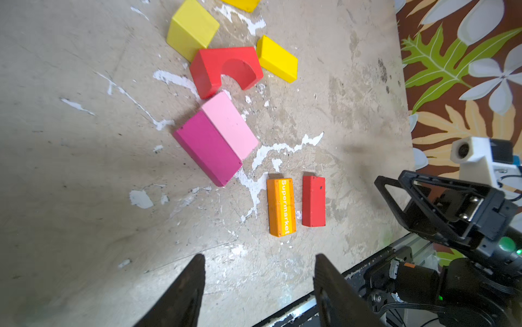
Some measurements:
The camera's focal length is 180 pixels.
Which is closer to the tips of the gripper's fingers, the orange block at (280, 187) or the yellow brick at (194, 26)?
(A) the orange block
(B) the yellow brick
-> A
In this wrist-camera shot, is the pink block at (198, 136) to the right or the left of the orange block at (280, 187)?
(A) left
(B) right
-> A
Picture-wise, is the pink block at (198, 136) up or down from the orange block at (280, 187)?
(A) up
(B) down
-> A
